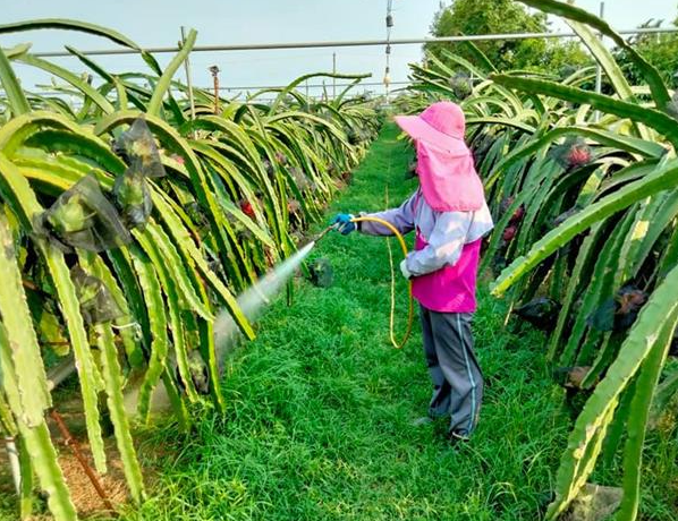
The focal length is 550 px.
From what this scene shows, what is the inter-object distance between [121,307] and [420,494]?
101 centimetres

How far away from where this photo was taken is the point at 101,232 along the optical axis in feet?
3.85

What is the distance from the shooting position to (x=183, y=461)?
5.55 ft

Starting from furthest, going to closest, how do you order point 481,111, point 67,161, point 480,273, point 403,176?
point 403,176 → point 481,111 → point 480,273 → point 67,161

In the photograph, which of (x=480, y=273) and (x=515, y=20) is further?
(x=515, y=20)

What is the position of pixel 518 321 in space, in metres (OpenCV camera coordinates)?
(0.84, 0.28, 2.60)

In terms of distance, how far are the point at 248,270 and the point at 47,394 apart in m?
1.11

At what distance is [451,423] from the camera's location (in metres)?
1.90

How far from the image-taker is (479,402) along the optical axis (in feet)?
6.26

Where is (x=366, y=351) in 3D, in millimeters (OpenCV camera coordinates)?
(123, 407, 2459)

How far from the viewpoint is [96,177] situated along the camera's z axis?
1.27 metres

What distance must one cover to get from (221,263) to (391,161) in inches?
276

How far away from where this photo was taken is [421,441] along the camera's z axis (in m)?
1.89

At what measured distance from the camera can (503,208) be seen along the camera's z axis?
113 inches

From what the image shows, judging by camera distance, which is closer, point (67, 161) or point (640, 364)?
point (640, 364)

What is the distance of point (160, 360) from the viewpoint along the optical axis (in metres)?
1.40

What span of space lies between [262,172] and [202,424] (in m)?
1.02

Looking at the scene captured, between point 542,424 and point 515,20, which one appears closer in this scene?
point 542,424

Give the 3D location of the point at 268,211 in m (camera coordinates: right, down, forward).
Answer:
(-0.30, -0.21, 2.33)

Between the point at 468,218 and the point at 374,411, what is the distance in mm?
784

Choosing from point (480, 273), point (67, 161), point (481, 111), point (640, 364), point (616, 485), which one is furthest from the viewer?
point (481, 111)

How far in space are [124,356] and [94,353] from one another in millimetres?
492

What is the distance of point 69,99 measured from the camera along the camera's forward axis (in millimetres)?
4144
